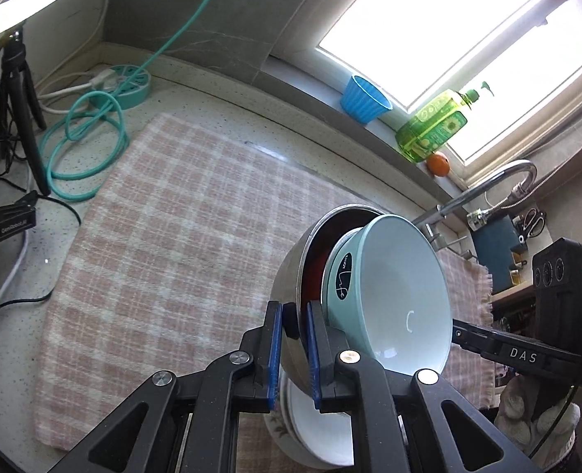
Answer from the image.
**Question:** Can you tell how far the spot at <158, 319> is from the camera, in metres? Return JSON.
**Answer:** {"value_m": 0.205}

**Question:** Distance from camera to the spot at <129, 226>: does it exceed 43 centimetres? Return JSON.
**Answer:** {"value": false}

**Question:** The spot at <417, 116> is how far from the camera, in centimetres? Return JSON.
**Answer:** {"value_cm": 50.5}

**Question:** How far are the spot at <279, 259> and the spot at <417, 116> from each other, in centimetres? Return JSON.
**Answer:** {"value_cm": 49.2}

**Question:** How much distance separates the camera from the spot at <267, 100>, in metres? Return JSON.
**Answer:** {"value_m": 0.438}

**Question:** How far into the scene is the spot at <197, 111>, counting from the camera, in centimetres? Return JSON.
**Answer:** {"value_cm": 38.9}

